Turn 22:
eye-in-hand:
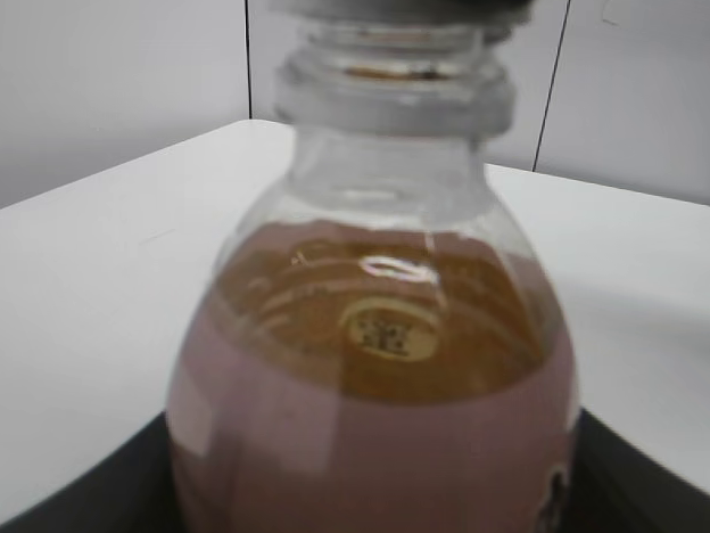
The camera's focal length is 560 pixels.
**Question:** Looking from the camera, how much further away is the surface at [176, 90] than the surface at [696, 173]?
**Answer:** It's 0.118 m farther away.

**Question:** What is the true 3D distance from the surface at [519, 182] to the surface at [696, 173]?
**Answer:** Straight line: 0.154 m.

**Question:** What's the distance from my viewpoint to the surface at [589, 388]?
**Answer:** About 0.282 m.

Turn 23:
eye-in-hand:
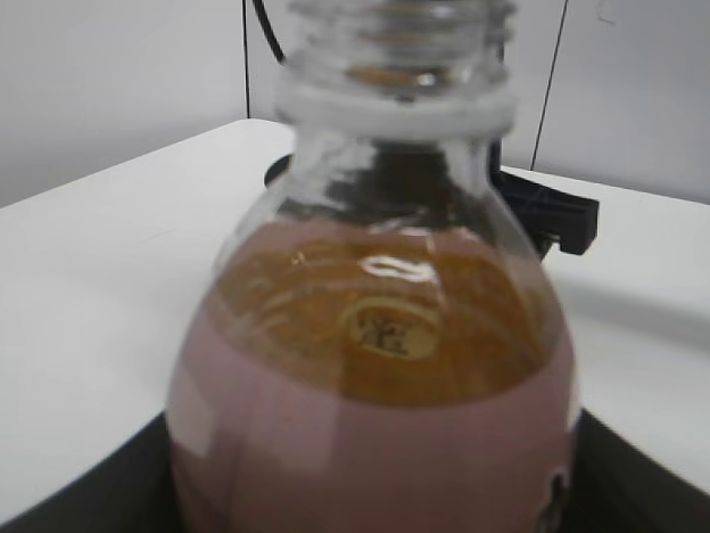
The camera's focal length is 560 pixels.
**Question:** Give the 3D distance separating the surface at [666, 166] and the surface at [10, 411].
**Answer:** It comes to 0.536 m.

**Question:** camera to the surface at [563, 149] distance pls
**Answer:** Somewhere near 0.551 m.

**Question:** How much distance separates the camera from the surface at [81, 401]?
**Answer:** Roughly 0.272 m from the viewpoint.

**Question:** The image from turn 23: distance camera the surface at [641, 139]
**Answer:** Maybe 0.515 m.

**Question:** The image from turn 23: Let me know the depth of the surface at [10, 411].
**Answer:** The surface at [10, 411] sits about 0.263 m away.

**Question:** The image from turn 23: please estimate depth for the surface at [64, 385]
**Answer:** Roughly 0.280 m.

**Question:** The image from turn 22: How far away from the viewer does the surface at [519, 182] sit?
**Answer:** Close to 0.536 m.

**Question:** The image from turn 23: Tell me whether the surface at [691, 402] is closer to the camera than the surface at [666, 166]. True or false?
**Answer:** true

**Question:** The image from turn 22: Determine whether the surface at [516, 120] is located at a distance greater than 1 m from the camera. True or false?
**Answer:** false

